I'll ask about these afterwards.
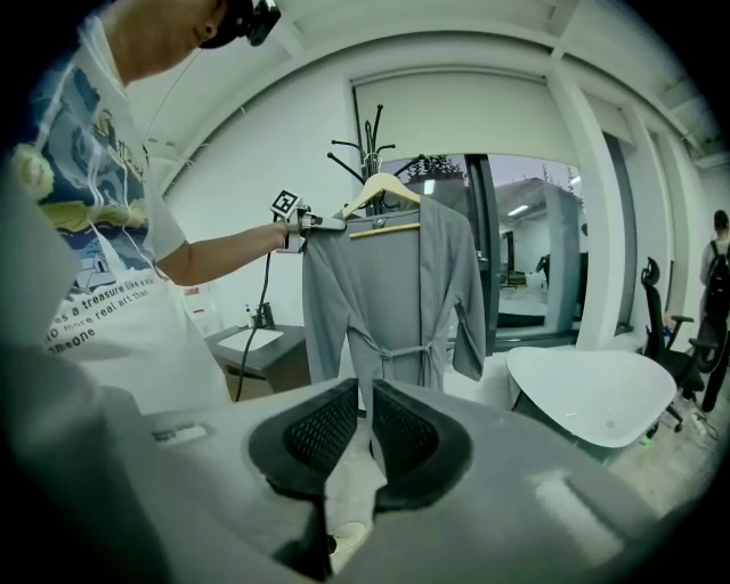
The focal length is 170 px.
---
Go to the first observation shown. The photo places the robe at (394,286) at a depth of 424 millimeters.
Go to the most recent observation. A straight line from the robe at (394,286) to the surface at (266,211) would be 1052 millimeters long.
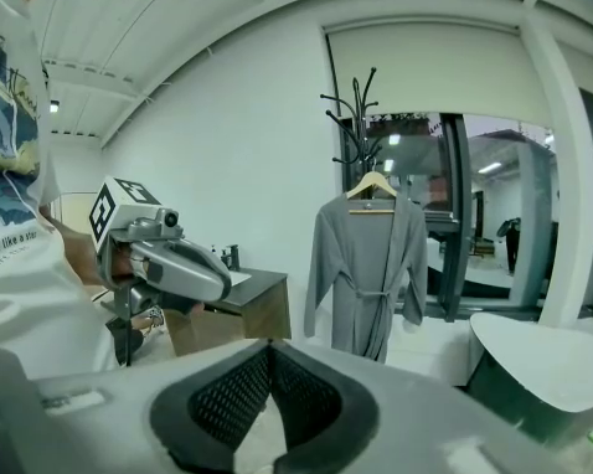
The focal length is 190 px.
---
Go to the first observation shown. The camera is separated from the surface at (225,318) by 1268 millimeters.
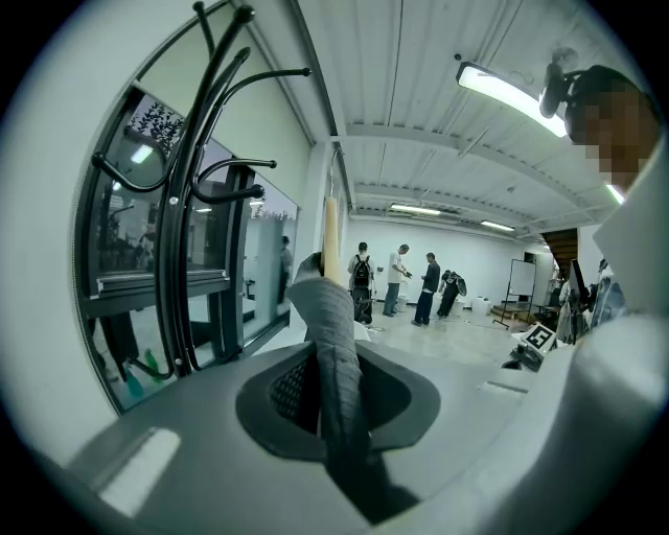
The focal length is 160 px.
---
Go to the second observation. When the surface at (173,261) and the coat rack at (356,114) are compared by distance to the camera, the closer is the surface at (173,261).
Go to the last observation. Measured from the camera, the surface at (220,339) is 853 millimeters away.
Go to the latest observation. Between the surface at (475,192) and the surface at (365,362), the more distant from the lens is the surface at (475,192).
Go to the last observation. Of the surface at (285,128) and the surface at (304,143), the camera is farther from the surface at (304,143).
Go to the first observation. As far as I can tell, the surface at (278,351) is 735 millimeters from the camera.
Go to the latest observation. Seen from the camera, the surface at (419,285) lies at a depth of 3842 millimeters.
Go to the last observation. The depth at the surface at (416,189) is 2867 millimeters.
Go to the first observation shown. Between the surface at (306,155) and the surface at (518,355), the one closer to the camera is the surface at (518,355).
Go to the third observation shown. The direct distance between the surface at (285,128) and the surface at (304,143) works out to 445 millimeters.
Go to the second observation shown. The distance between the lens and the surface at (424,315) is 1083 millimeters.
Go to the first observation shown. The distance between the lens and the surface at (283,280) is 1019 millimeters.
